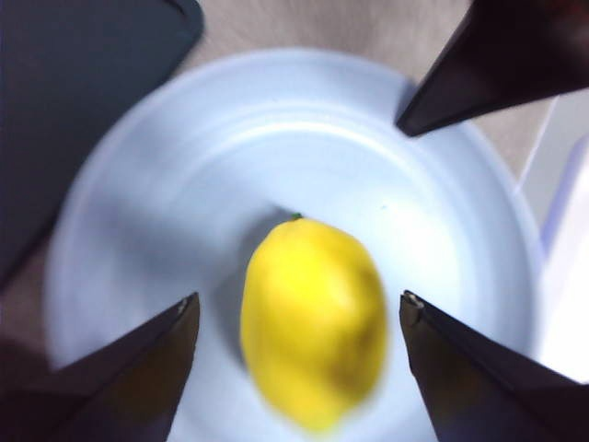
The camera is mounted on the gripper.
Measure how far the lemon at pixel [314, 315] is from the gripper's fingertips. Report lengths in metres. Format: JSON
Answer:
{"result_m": 0.021}
